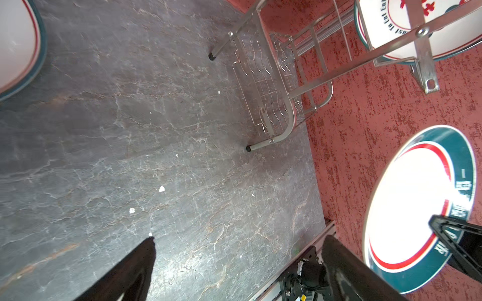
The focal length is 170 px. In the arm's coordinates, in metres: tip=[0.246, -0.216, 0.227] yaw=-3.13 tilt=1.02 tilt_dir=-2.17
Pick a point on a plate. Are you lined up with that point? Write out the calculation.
Plate: pixel (425, 185)
Spot straight below the gripper: (137, 221)
Gap right in the image ~ 0.267 m
Gap up in the image ~ 0.043 m
Image right, in the arm's axes = (cos(yaw), sin(yaw)) = (cos(-3.13), sin(-3.13)) = (-1.000, -0.012)
Image up, in the arm's axes = (-sin(yaw), cos(yaw)) = (0.012, -1.000)
Move = gap right * image right + gap up * image up = 0.267 * (-1.000, -0.012) + 0.043 * (0.012, -1.000) = (-0.266, -0.046) m
Goal = tip + move = (0.246, -0.216) + (-0.266, -0.046) = (-0.020, -0.262) m
Length of the move = sqrt((-0.266)**2 + (-0.046)**2) = 0.270 m
Lined up (within 0.02 m)? 0.270 >= 0.02, so no
